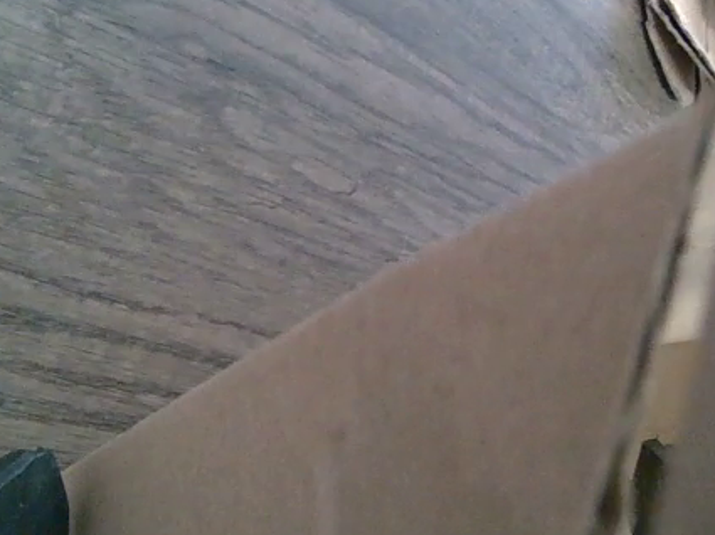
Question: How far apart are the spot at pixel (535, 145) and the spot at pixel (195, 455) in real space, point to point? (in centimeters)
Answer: Best guess: 19.4 cm.

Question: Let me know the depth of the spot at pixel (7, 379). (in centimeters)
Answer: Close to 13.8 cm.

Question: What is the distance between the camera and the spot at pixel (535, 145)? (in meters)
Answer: About 0.257 m.

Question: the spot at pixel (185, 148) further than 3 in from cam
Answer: Yes

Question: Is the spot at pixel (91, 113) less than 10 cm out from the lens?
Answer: No

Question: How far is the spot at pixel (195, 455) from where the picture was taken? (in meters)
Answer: Looks like 0.108 m.

